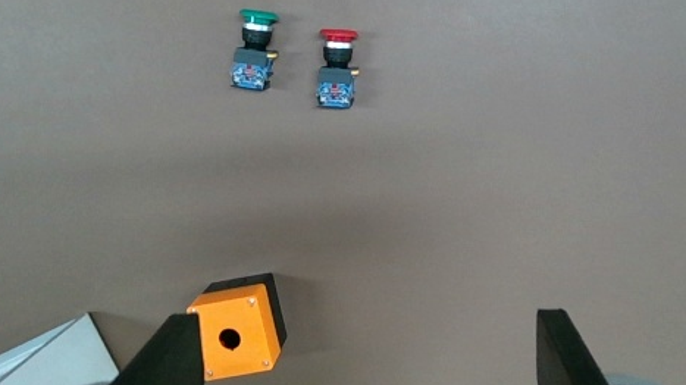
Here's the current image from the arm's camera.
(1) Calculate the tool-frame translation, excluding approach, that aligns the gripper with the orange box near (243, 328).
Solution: 14.7 centimeters left; 19.5 centimeters down
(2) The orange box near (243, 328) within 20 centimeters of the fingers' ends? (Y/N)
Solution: N
